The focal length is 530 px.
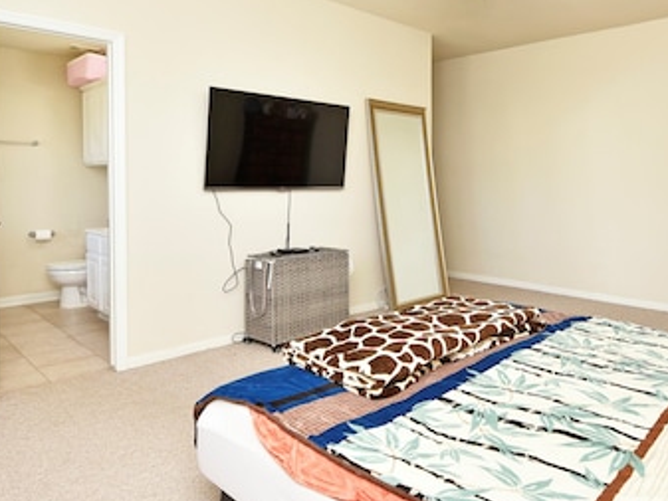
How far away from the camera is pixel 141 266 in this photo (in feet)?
12.3

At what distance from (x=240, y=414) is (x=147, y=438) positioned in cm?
112

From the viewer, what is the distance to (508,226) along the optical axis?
19.2 feet

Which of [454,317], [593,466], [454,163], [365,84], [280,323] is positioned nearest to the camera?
[593,466]

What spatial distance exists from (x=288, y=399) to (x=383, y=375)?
332 mm

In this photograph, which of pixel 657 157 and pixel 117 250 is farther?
pixel 657 157

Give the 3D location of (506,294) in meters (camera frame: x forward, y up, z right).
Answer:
(5.56, -0.47, 1.90)

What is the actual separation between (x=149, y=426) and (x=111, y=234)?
1334 millimetres

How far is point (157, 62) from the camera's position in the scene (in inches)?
144

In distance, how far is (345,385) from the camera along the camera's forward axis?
1.97 metres

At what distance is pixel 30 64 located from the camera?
18.9 ft

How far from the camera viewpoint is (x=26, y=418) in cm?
307

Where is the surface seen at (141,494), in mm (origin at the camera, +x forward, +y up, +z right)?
(2310, -943, -721)

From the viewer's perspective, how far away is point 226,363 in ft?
12.3

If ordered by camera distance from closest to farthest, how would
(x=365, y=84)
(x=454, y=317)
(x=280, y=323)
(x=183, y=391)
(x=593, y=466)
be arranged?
(x=593, y=466) < (x=454, y=317) < (x=183, y=391) < (x=280, y=323) < (x=365, y=84)

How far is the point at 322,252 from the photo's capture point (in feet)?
14.1

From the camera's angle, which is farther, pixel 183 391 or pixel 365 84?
pixel 365 84

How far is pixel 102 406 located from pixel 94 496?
0.90 m

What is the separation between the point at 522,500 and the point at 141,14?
358 centimetres

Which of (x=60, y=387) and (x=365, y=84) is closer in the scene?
(x=60, y=387)

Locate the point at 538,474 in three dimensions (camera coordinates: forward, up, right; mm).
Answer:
(1317, -564, 524)

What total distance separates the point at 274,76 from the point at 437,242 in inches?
89.3

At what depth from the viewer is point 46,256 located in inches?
238
